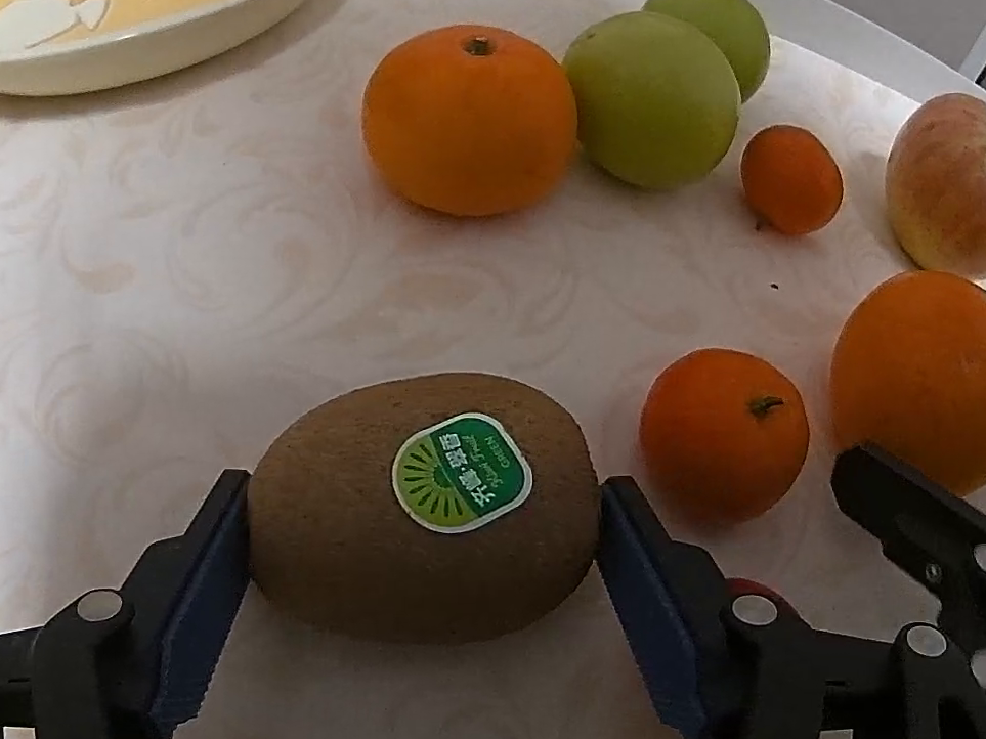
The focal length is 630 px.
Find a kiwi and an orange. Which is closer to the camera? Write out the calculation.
Kiwi: at (431, 507), depth ≈ 8.4 cm
Orange: at (465, 114), depth ≈ 14.1 cm
Depths: 8.4 < 14.1
Closer: kiwi
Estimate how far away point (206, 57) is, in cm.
18.8
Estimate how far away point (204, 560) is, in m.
0.08
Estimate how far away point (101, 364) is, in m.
0.13
